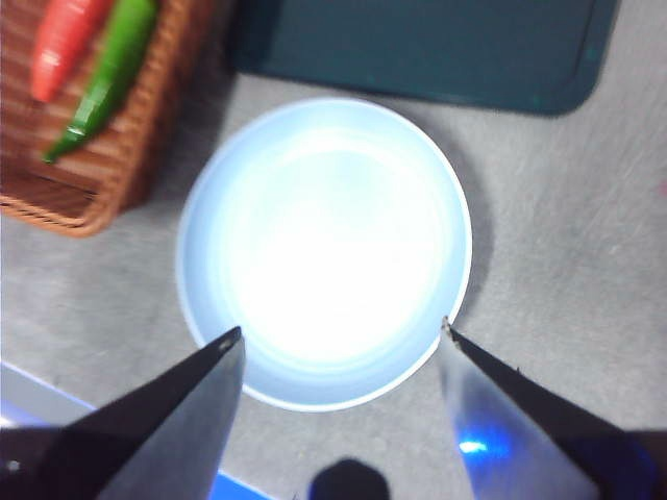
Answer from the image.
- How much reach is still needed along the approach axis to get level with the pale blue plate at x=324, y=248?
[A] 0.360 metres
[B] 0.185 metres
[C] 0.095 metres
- [B] 0.185 metres
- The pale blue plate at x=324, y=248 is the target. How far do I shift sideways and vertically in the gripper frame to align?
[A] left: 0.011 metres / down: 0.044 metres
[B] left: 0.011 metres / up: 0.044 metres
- [A] left: 0.011 metres / down: 0.044 metres
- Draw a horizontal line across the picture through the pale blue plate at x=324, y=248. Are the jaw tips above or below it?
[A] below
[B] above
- [A] below
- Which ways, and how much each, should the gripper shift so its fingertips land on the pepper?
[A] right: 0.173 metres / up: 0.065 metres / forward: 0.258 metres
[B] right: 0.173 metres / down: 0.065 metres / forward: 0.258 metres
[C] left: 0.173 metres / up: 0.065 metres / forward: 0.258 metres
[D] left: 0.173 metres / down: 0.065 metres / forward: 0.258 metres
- [C] left: 0.173 metres / up: 0.065 metres / forward: 0.258 metres
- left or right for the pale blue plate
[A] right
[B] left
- [B] left
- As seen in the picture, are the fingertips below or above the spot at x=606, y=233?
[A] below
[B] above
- [A] below
